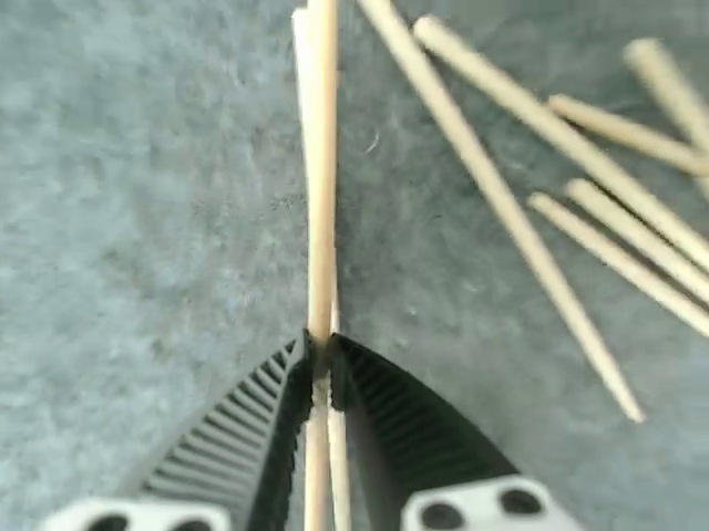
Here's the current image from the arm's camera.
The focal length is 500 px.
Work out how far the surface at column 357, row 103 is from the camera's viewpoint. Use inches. 5.0 in
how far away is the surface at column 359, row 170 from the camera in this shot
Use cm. 13.4 cm
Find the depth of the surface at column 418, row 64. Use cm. 12.3 cm
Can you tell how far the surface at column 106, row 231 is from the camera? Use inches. 5.4 in
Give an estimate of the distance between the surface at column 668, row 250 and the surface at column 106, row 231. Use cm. 15.9 cm
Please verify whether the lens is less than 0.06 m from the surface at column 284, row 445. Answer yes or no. No
